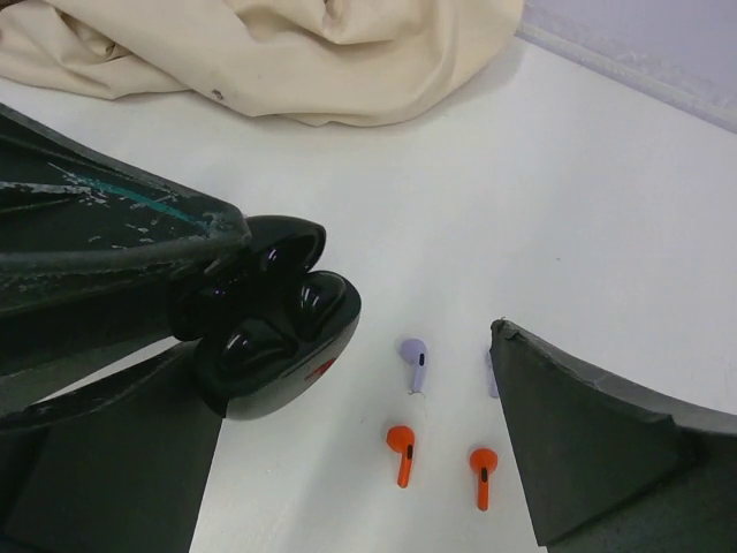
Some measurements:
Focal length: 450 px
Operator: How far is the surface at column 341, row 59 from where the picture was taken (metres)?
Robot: 0.364 metres
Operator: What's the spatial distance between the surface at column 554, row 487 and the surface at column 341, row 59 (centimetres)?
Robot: 35.2 centimetres
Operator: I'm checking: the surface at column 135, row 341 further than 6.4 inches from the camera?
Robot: no
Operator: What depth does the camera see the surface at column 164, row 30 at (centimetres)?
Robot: 32.3 centimetres
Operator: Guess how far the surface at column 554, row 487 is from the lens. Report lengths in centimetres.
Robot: 10.0 centimetres
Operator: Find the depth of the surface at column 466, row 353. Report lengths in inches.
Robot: 11.6 inches
